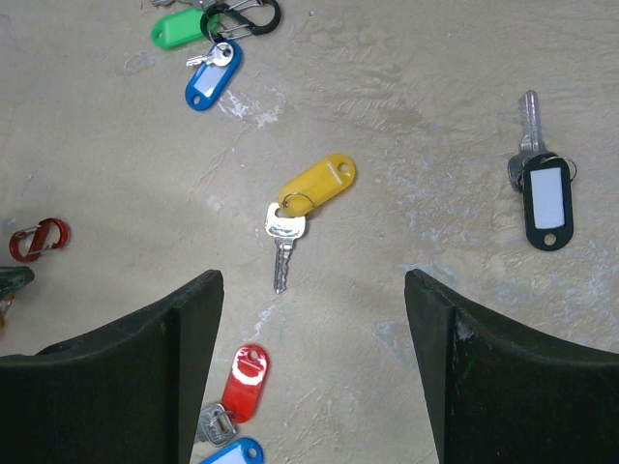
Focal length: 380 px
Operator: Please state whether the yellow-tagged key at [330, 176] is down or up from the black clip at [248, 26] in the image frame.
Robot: down
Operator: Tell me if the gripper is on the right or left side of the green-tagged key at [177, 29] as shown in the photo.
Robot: right
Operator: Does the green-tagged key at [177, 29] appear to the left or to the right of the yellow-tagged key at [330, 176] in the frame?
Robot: left
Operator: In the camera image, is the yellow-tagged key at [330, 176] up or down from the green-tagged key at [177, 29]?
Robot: down
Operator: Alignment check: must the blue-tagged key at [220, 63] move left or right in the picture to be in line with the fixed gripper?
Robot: right
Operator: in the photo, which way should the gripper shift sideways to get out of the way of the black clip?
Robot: right
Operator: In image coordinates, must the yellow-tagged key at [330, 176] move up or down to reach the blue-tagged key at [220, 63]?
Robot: up
